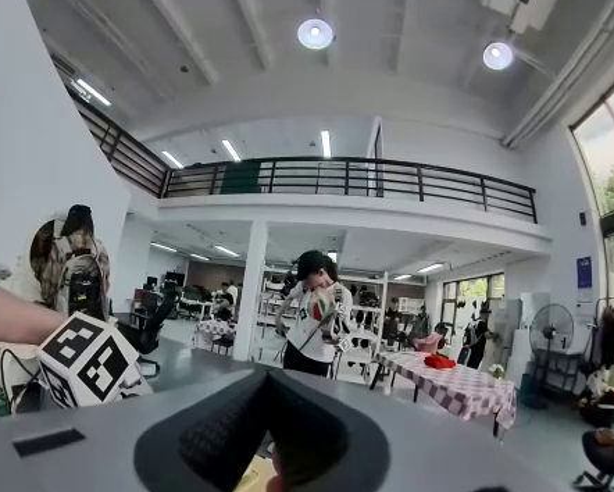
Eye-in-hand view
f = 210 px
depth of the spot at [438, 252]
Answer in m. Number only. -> 4.11
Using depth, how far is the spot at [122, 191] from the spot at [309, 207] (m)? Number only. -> 2.58
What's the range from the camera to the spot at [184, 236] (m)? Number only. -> 5.78
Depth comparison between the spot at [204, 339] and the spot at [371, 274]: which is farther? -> spot at [371, 274]
